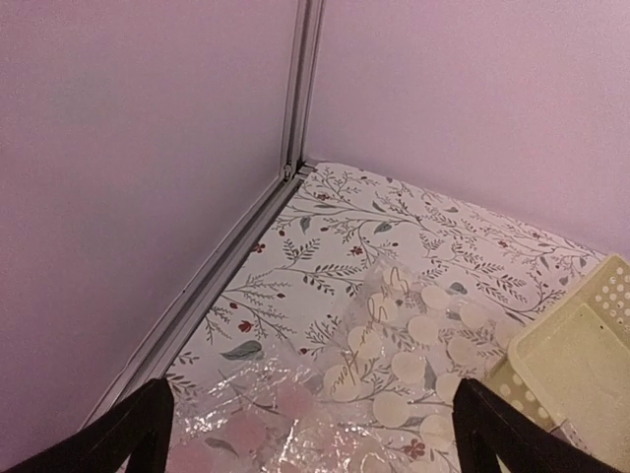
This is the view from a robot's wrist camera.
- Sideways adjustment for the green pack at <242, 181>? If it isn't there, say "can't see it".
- can't see it
